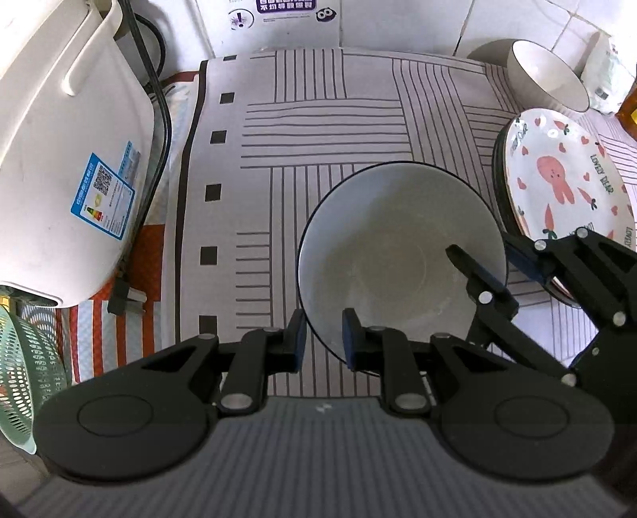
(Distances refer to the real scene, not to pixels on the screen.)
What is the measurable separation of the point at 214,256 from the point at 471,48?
0.354m

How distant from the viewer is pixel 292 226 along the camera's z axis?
22.6 centimetres

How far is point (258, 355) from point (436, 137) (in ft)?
0.771

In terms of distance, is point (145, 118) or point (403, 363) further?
point (145, 118)

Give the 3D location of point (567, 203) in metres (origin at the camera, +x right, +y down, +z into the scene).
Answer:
(0.238, -0.047, 0.212)

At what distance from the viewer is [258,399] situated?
6.3 centimetres

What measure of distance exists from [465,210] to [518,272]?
0.099 metres

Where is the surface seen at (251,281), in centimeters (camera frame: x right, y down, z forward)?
(-5.1, 2.1, 21.6)

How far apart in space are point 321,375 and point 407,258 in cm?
10.0

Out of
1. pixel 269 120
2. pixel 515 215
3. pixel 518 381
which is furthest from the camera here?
pixel 269 120

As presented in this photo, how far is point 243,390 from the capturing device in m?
0.066

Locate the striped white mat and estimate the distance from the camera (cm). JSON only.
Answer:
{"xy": [319, 112], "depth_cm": 25.1}

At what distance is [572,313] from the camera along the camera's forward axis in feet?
0.652

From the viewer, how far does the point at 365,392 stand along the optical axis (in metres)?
0.195

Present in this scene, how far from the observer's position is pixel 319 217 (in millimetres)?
162

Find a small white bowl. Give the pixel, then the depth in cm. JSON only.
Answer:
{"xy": [546, 76], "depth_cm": 22.9}

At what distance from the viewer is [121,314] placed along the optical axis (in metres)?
0.203

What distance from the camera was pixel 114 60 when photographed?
0.532ft

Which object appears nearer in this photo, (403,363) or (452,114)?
(403,363)

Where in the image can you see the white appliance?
(60,140)
